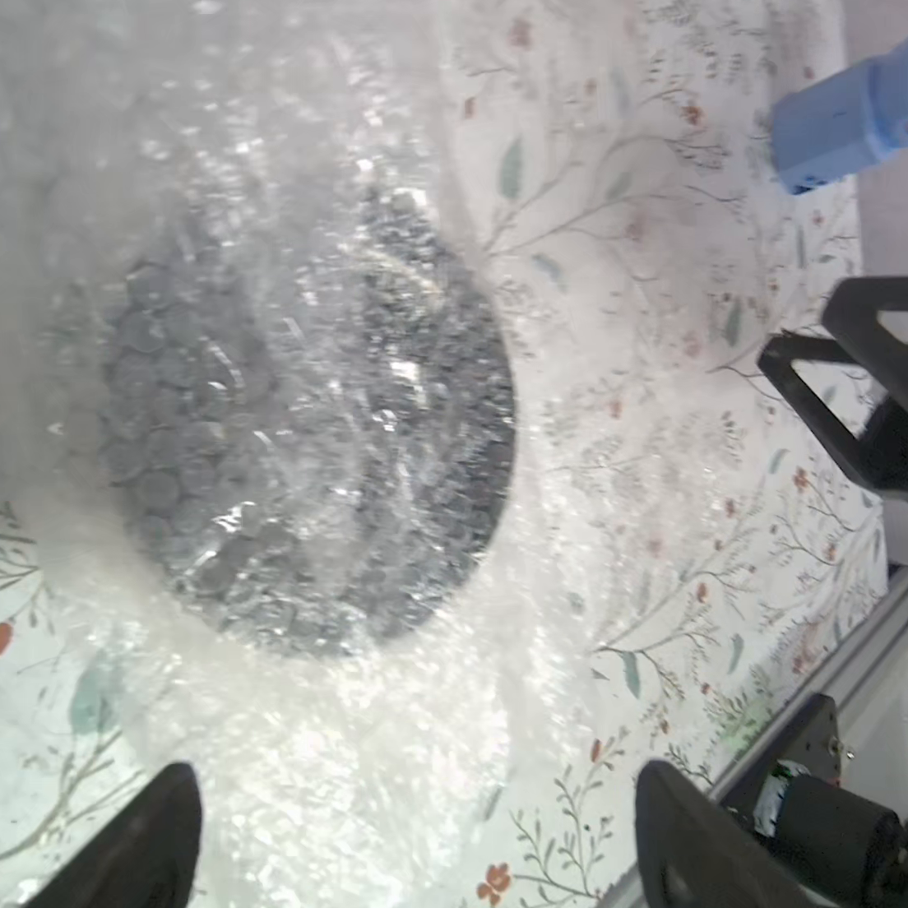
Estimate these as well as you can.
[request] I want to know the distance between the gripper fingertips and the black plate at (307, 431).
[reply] 12.2cm
